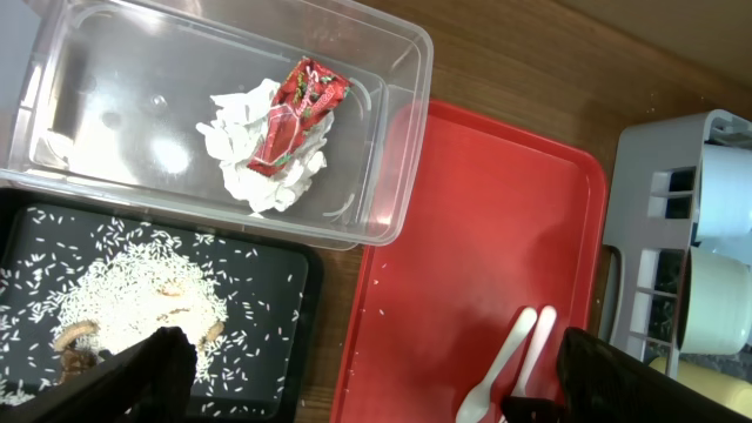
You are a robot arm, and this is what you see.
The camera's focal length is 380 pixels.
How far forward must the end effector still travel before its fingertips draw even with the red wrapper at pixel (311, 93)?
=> around 305 mm
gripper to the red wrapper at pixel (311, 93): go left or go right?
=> left
